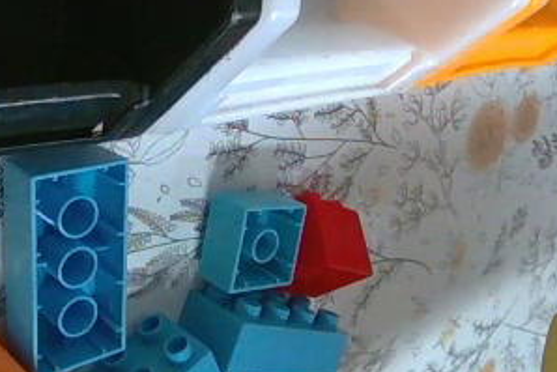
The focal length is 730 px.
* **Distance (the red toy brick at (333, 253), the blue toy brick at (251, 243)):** 4 cm
